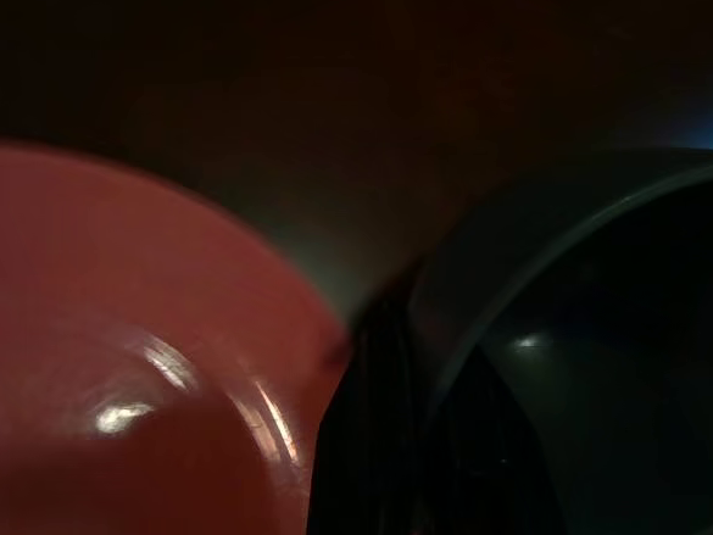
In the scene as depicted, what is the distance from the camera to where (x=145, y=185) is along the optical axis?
11.8cm

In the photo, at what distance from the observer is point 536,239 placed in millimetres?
69

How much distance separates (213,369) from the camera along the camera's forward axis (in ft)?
0.430

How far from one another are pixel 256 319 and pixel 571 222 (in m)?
0.085

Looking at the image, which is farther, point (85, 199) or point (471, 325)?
point (85, 199)

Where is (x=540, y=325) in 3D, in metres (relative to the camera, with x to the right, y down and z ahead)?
(0.052, 0.016, 0.139)

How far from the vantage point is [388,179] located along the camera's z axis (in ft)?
0.506

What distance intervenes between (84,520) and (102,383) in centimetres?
3.5

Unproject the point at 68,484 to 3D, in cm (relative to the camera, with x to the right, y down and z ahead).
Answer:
(-7.3, 5.5, 12.5)

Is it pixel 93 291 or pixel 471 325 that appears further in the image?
pixel 93 291

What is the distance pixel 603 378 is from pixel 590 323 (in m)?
0.015

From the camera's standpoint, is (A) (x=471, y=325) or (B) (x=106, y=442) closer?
(A) (x=471, y=325)

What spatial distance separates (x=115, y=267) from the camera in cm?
12.1

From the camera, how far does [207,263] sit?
0.124m

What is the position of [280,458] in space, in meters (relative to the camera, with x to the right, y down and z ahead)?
(-0.021, 0.053, 0.137)

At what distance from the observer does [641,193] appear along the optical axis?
0.065 metres

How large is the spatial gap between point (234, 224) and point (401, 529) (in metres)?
0.086

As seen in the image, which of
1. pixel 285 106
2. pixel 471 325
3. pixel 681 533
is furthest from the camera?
pixel 285 106

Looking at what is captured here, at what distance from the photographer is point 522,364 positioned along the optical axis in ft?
0.451

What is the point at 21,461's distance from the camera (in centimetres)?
12.3

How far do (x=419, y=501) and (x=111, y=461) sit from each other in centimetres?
9.2

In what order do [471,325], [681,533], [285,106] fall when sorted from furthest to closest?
[285,106]
[681,533]
[471,325]

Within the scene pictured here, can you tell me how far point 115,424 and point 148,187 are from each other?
0.203ft
